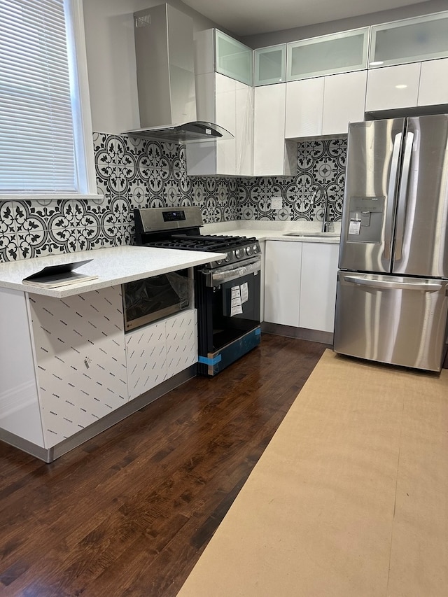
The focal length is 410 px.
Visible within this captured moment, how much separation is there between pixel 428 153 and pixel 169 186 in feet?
6.13

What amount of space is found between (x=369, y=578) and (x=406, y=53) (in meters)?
3.32

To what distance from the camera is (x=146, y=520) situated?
1631 mm

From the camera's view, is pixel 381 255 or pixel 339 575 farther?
pixel 381 255

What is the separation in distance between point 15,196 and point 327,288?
2.38 m

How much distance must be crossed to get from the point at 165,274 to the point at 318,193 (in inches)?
80.0

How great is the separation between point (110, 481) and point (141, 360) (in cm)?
70

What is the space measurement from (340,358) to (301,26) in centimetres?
292

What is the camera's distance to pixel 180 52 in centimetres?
284

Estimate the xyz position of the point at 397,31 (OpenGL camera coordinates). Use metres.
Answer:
(1.29, 1.97, -3.03)

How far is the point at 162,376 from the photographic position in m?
2.56

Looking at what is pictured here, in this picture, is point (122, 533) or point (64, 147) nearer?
point (122, 533)

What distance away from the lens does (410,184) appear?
268 cm

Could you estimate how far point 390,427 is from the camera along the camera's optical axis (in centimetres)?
226

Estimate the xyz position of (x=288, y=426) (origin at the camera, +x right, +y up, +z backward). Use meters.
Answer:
(0.36, -0.71, -2.28)

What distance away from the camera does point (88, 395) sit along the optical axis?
2.08 meters

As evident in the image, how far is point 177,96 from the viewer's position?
2854 mm

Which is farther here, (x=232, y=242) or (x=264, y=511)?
(x=232, y=242)

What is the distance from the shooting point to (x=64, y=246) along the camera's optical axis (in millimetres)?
2492

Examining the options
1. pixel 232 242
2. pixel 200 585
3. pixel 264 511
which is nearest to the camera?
pixel 200 585

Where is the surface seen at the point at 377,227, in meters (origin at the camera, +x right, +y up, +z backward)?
(1.07, 0.49, -2.85)

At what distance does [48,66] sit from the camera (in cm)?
235

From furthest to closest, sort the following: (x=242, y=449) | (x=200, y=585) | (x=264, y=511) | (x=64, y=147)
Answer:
(x=64, y=147) → (x=242, y=449) → (x=264, y=511) → (x=200, y=585)
